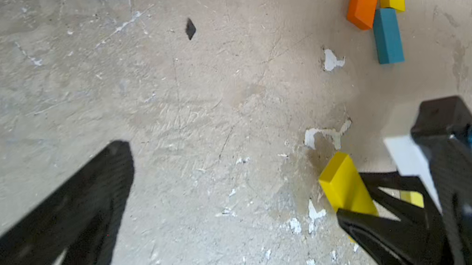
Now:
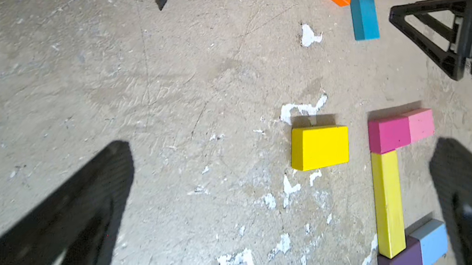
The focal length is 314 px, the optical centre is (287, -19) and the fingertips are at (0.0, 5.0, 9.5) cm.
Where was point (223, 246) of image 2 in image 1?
out of view
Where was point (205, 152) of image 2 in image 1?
[232, 175]
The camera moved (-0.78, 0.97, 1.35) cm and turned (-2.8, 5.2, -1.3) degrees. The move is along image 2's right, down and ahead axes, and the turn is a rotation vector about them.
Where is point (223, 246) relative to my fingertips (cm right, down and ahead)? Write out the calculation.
Same point in image 1: out of view, so can't triangulate
Depth by eye ≈ 22.3 cm
Right of the camera ≈ -4.5 cm
Down from the camera ≈ 17.7 cm
Offset = (right, down, depth) − fingertips = (-4.5, 17.7, 22.3) − (0.0, 5.0, 9.5) = (-4.5, 12.7, 12.8) cm
Between the fingers? no
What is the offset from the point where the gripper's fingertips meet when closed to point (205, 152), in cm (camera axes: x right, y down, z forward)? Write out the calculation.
Same point in image 1: (232, 175)
Lens distortion: small
With the camera's turn undone = (232, 175) rotated by (2.8, -5.2, 1.3) degrees = (200, 157)
Parallax in x = 200 − 205 = -5 px, too small to triangulate
Depth by eye ≈ 22.8 cm
Right of the camera ≈ -6.0 cm
Down from the camera ≈ 11.7 cm
Offset = (right, down, depth) − fingertips = (-6.0, 11.7, 22.8) − (0.0, 5.0, 9.5) = (-6.0, 6.7, 13.3) cm
Between the fingers? no
